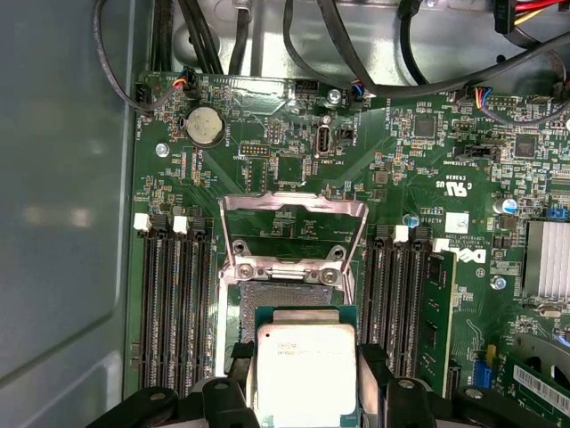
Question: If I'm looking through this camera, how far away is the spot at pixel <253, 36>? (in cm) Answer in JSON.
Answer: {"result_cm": 21.1}

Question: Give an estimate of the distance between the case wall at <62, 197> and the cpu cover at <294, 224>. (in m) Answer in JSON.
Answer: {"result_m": 0.112}

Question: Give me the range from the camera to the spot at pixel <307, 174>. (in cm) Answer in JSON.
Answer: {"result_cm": 19.8}

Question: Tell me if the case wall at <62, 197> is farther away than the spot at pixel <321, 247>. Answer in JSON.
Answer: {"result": false}

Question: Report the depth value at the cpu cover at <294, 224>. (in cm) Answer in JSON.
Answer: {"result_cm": 19.9}

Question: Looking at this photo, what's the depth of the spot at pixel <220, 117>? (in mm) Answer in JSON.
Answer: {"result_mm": 194}

